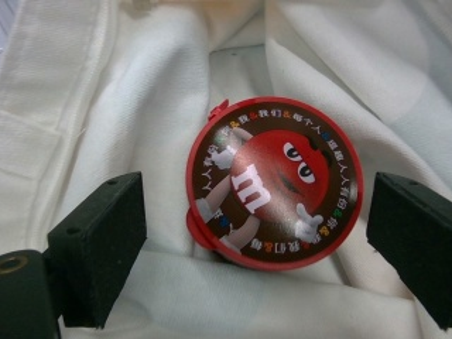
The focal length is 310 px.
Estimate the camera's range to the round red candy tin. 4.2 inches
Am I right that the round red candy tin is wider than 6 inches? Return a boolean. false
